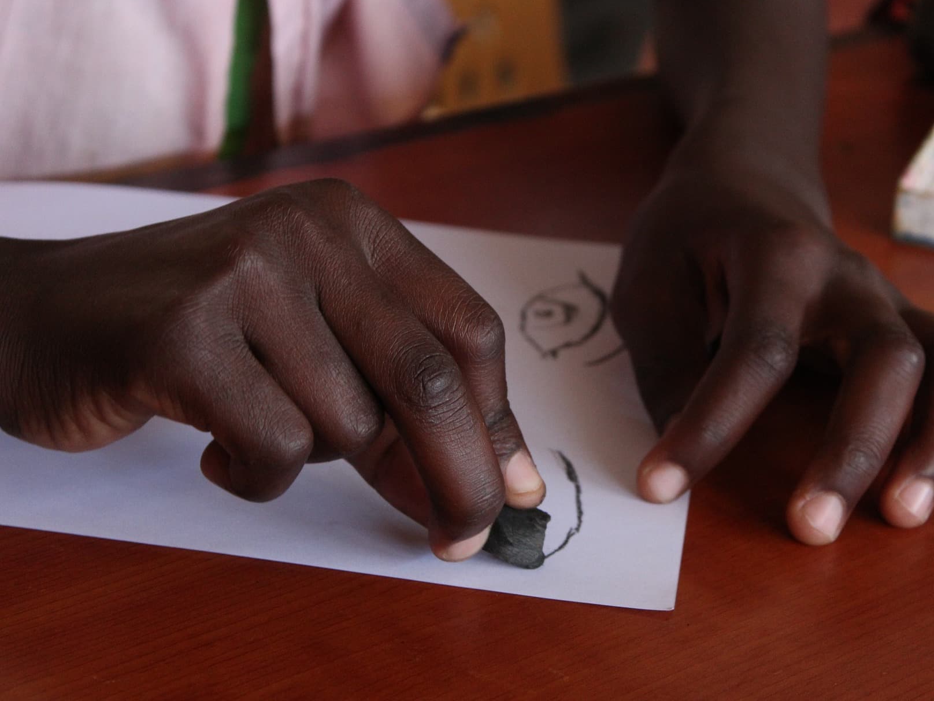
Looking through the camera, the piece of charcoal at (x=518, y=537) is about 0.541 meters away.
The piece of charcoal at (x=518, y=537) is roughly 0.022 meters across.
